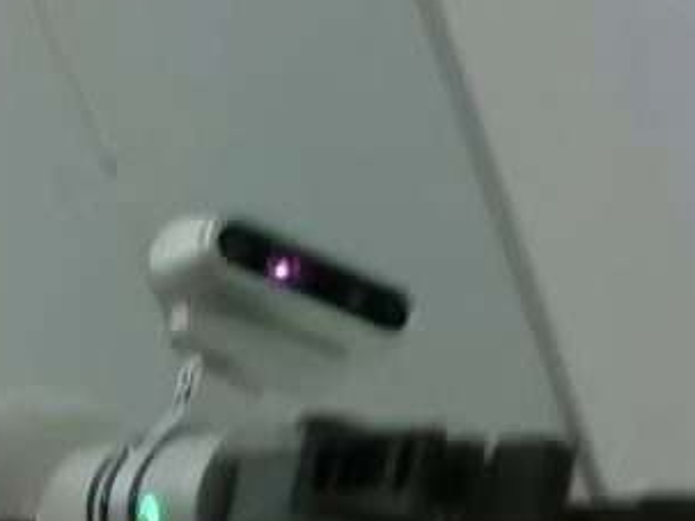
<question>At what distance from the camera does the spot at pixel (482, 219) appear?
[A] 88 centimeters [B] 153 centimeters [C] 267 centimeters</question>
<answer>B</answer>
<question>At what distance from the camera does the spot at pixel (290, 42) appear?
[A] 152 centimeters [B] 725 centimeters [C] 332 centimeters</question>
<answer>A</answer>
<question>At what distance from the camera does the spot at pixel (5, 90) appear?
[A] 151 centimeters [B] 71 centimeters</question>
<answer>A</answer>
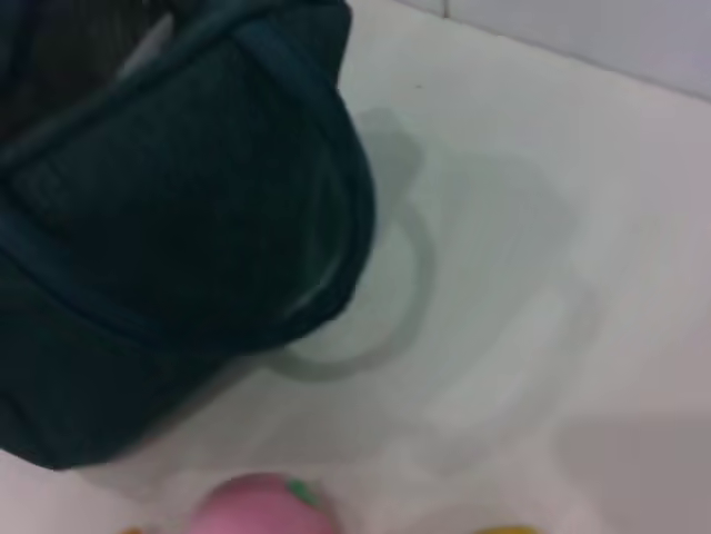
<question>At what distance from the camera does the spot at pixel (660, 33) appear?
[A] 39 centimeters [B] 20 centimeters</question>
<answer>A</answer>
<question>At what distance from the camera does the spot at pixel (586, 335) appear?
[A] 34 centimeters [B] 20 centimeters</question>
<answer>A</answer>
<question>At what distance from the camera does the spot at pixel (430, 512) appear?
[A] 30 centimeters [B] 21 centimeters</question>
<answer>A</answer>
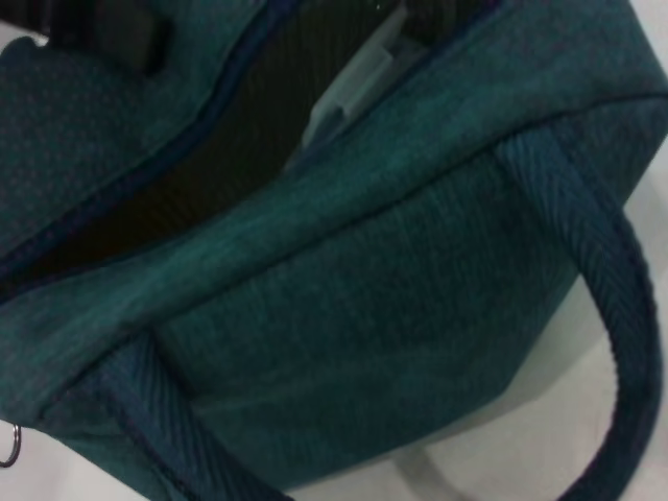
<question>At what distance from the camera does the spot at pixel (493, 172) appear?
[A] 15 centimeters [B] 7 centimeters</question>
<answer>A</answer>
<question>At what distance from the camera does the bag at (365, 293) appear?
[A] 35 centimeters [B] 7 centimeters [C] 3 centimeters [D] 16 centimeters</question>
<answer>D</answer>
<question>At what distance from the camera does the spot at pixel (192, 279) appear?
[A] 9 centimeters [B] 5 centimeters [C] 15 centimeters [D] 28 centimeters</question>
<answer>C</answer>
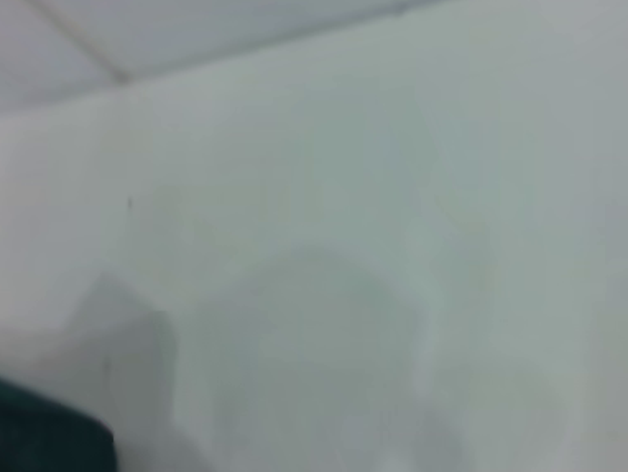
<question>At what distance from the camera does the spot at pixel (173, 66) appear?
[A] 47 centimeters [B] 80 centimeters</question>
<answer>A</answer>
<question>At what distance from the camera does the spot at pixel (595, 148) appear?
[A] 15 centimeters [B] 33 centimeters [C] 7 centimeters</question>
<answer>B</answer>
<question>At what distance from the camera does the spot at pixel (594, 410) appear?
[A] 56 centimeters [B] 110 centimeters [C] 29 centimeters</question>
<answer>C</answer>
